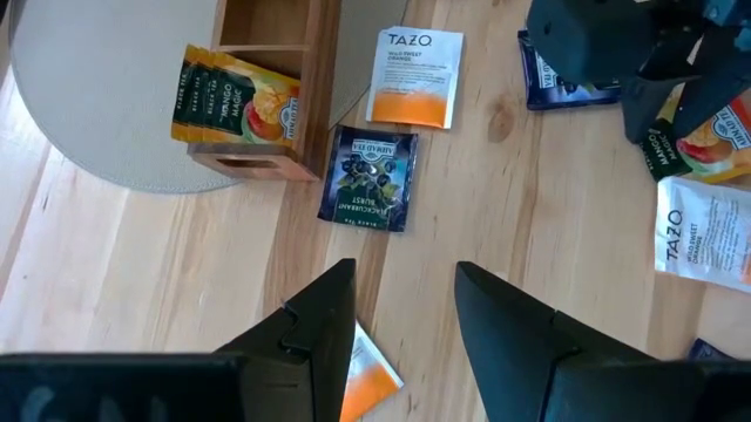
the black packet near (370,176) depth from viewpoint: 29.1 cm
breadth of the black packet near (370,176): 6.4 cm
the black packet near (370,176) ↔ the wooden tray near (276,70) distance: 10.2 cm
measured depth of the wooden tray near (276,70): 27.4 cm
